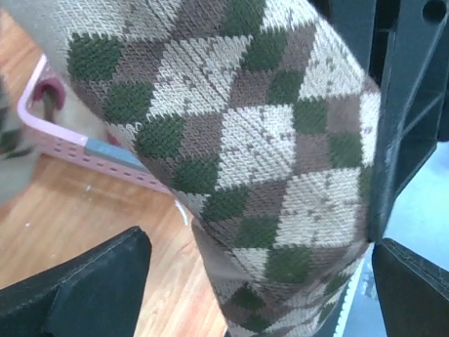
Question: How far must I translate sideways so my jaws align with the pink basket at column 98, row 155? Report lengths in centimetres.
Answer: left: 15.6

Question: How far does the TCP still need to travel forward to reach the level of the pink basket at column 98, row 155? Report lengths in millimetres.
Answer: 196

